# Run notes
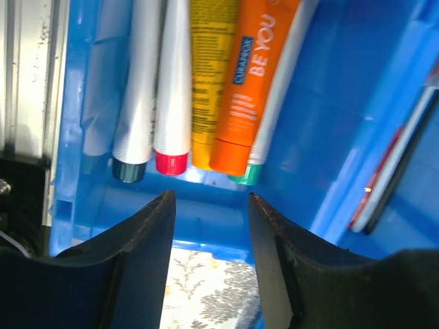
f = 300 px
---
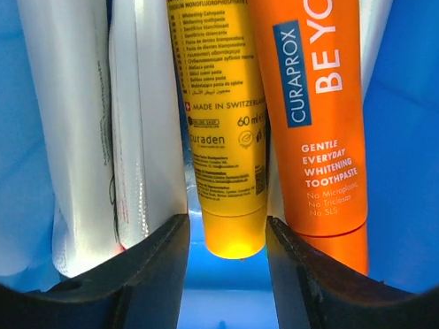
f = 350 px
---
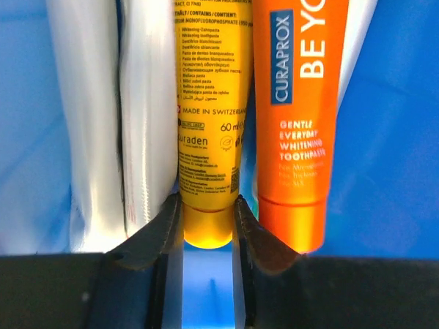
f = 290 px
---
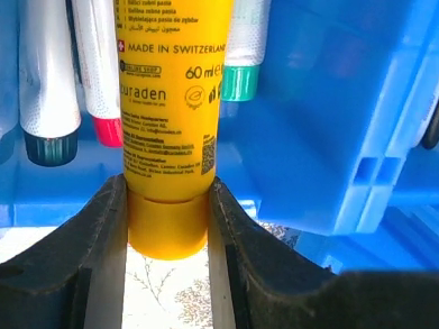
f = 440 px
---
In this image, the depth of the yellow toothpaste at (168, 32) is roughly 0.108 m.
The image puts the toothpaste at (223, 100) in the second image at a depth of 0.116 m.
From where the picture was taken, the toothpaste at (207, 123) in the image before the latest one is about 0.114 m away.
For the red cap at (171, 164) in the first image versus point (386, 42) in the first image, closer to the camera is point (386, 42) in the first image.
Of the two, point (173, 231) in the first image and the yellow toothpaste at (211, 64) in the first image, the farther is the yellow toothpaste at (211, 64) in the first image.
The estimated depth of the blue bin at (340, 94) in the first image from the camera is 0.169 m.
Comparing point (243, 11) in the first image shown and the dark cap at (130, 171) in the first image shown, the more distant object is the dark cap at (130, 171) in the first image shown.
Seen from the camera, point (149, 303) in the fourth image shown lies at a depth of 0.339 m.
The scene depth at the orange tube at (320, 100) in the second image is 0.101 m.
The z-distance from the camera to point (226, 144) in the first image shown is 0.204 m.
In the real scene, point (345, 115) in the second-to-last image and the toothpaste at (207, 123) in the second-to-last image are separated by 0.065 m, point to point.
